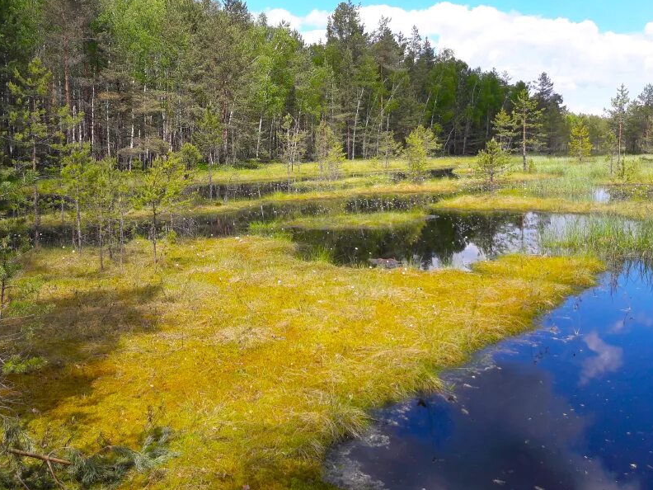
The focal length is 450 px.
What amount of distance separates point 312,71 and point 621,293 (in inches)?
2733

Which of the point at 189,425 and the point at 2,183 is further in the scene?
the point at 189,425

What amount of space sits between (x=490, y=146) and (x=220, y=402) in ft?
111

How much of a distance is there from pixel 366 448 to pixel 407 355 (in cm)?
306

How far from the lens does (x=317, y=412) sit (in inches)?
314

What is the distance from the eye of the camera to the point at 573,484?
681 cm

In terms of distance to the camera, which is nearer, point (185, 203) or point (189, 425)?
point (189, 425)

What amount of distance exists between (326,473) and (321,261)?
41.3 ft

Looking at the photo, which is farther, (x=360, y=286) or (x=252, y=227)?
(x=252, y=227)

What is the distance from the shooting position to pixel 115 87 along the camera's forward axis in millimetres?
49650

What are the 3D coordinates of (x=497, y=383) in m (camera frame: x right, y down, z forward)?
(3.62, 2.94, 9.70)

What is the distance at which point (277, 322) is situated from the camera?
39.7ft

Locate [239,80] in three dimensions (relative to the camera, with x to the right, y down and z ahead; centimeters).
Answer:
(-1155, -2182, 5972)

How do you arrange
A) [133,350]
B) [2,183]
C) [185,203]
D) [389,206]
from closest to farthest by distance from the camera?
[2,183] < [133,350] < [185,203] < [389,206]

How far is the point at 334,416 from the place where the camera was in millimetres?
7966

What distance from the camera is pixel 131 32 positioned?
2030 inches

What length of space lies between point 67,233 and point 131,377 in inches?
829

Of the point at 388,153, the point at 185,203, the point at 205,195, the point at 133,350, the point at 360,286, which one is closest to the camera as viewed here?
the point at 133,350

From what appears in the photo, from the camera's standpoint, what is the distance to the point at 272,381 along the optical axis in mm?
9127

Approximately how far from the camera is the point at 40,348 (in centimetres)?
1053

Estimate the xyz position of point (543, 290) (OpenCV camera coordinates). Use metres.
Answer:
(7.08, 1.49, 14.99)

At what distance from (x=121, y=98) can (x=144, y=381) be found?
164 ft

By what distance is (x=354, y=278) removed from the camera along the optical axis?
16224 mm
